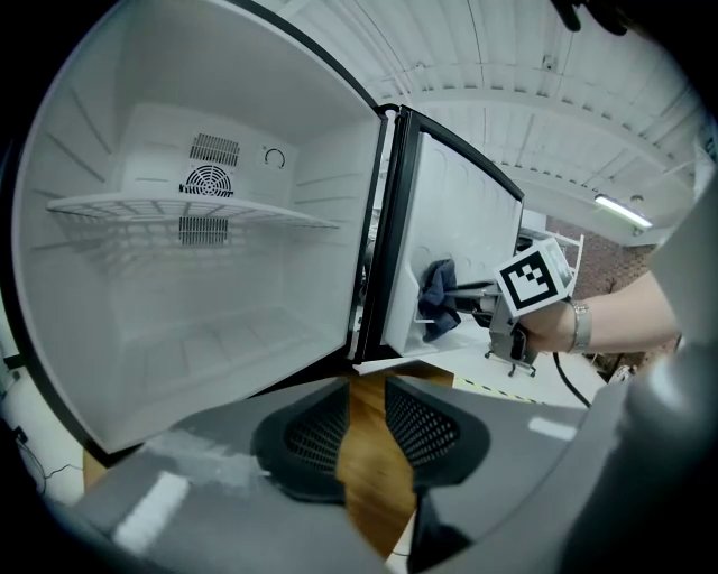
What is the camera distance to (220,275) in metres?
0.269

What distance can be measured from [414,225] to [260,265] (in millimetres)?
321

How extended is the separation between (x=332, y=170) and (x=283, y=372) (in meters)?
0.343

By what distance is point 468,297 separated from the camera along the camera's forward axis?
224 millimetres

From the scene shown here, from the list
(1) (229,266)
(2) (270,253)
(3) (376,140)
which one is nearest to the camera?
(3) (376,140)

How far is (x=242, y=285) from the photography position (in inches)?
12.30

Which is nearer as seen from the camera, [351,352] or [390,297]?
[390,297]

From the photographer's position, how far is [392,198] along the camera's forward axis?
232mm

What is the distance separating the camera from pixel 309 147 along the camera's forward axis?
0.284m

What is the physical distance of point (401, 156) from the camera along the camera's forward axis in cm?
21.1

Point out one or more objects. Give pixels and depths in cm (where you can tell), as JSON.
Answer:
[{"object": "cloth", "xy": [439, 297], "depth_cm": 26.0}, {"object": "wire shelf", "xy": [190, 206]}]

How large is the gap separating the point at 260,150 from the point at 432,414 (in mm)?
451

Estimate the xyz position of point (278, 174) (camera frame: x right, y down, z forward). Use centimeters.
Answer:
(-18.4, -25.3, 29.6)

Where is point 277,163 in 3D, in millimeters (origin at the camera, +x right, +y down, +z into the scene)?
(-186, -275, 285)

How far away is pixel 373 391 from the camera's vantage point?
0.268 m

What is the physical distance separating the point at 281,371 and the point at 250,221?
0.291 meters

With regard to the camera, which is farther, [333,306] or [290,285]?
[290,285]

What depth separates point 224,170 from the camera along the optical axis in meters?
0.211
